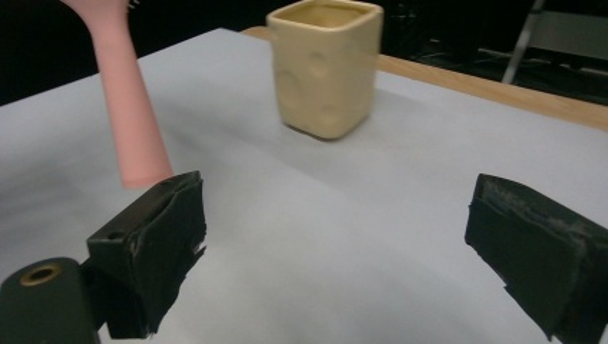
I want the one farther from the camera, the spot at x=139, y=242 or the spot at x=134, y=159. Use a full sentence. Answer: Of the pair the spot at x=139, y=242 and the spot at x=134, y=159, the one farther out is the spot at x=134, y=159.
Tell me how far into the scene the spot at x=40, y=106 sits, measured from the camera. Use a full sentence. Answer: Seen from the camera, the spot at x=40, y=106 lies at a depth of 40.5 centimeters.
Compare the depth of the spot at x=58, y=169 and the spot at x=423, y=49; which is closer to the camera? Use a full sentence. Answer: In this photo, of the spot at x=58, y=169 and the spot at x=423, y=49, the one closer to the camera is the spot at x=58, y=169.
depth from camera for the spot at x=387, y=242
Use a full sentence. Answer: The estimated depth of the spot at x=387, y=242 from the camera is 22.4 centimeters.
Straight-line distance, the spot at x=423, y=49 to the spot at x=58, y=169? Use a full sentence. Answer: In the real scene, the spot at x=423, y=49 and the spot at x=58, y=169 are separated by 203.0 centimeters, point to point.
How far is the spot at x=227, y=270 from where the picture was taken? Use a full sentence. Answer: The range from the camera to the spot at x=227, y=270 is 21.4 centimeters.
